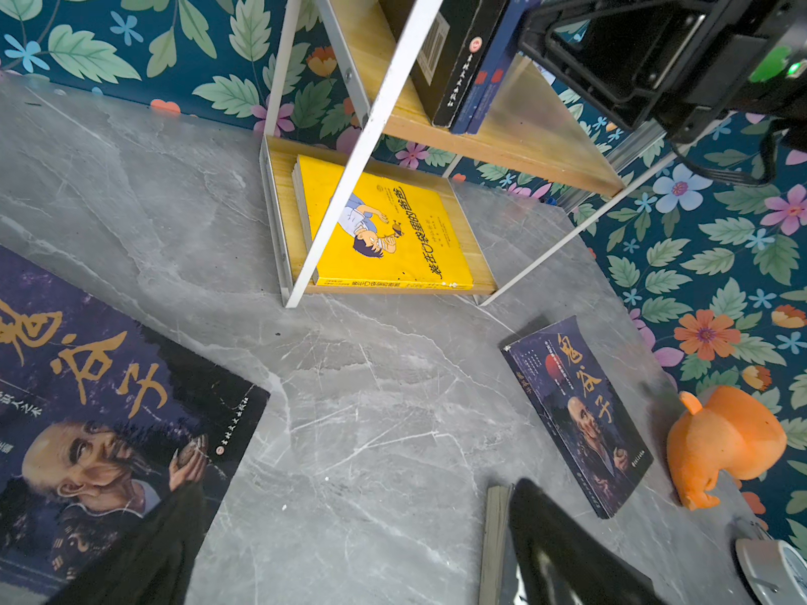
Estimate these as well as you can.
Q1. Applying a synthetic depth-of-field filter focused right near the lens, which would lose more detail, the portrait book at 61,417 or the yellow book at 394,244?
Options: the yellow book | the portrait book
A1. the yellow book

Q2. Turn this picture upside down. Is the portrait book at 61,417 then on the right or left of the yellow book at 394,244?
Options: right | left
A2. right

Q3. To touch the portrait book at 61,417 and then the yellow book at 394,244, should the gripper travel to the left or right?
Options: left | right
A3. right

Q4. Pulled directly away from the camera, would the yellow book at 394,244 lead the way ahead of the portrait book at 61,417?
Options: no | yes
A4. yes

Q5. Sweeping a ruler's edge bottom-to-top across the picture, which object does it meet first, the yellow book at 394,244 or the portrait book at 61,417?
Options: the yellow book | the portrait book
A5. the portrait book

